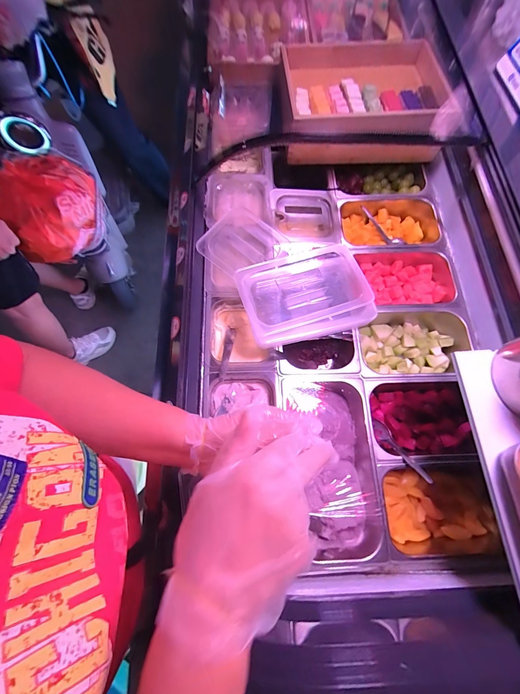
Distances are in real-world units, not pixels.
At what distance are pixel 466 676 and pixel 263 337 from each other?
514mm

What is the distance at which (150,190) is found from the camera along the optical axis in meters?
1.360

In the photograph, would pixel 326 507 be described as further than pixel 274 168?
No

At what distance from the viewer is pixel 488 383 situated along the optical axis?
0.435 m

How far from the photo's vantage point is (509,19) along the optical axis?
71.4cm

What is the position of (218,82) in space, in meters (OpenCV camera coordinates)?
(-0.159, -1.001, 1.081)

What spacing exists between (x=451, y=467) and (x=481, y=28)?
130.3cm

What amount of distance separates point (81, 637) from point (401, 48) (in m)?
1.437

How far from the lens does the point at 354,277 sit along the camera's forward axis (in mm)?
624

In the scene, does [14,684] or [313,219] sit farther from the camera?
[313,219]

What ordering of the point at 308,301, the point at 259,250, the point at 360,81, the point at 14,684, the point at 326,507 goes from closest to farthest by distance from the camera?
the point at 14,684 → the point at 326,507 → the point at 308,301 → the point at 259,250 → the point at 360,81

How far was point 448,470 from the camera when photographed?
58.0 cm

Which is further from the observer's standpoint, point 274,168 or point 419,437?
point 274,168

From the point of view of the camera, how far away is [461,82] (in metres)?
0.861

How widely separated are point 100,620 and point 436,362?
72.1cm

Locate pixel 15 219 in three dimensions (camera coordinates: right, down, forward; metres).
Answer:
(-0.659, -0.344, 0.769)

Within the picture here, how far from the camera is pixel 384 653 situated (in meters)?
0.347

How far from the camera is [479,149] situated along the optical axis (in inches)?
25.45

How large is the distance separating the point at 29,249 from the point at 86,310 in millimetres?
699

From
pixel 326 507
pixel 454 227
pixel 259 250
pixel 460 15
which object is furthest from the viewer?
pixel 460 15

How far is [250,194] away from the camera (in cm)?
79.1

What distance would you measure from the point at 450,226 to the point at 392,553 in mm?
789

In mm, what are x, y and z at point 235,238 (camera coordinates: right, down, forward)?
(-58, -258, 677)
